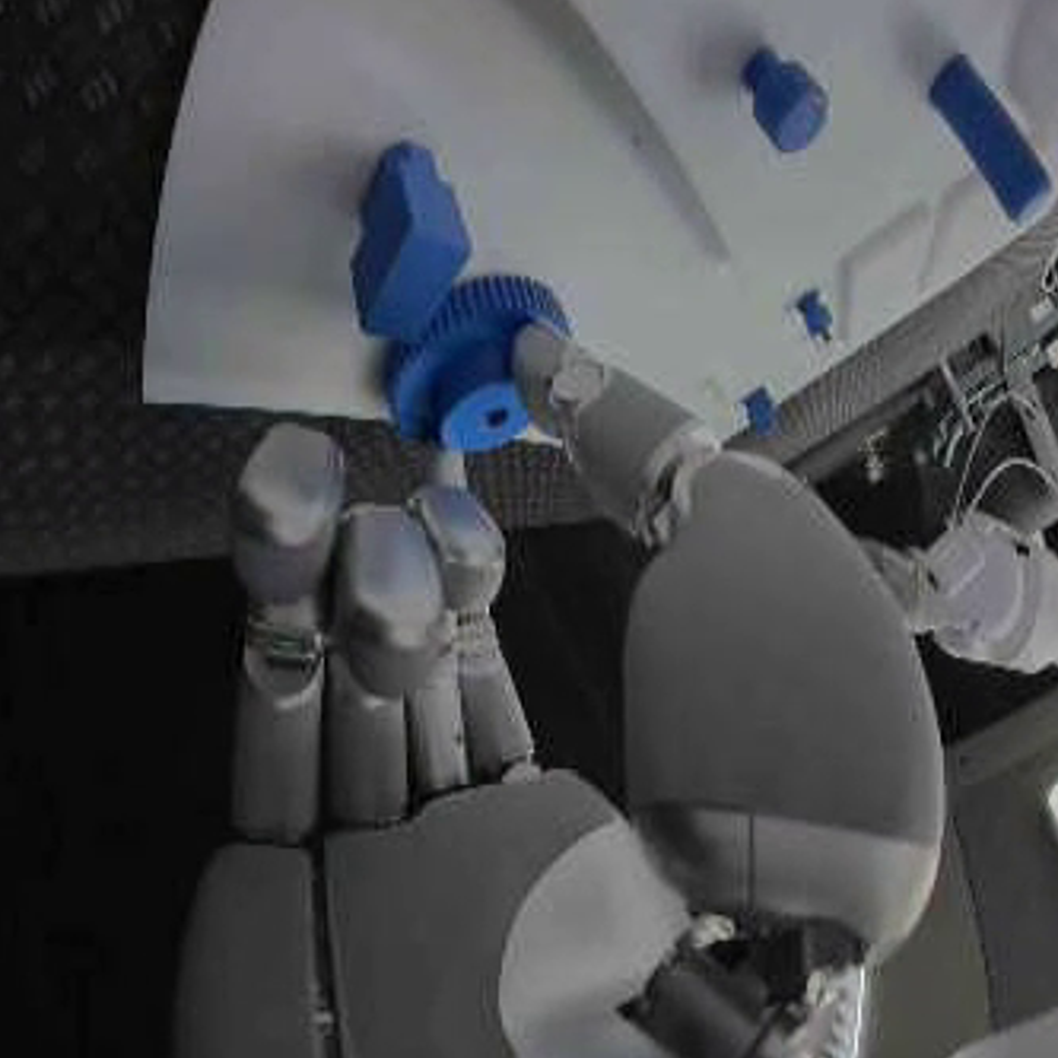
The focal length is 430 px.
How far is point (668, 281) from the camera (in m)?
0.138
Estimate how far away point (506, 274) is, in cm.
11.0
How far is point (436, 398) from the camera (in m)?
0.120
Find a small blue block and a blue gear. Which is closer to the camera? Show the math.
Small blue block: pixel (411, 246), depth ≈ 6.0 cm
Blue gear: pixel (455, 389), depth ≈ 11.4 cm
Compare the depths: 6.0 < 11.4
Answer: small blue block
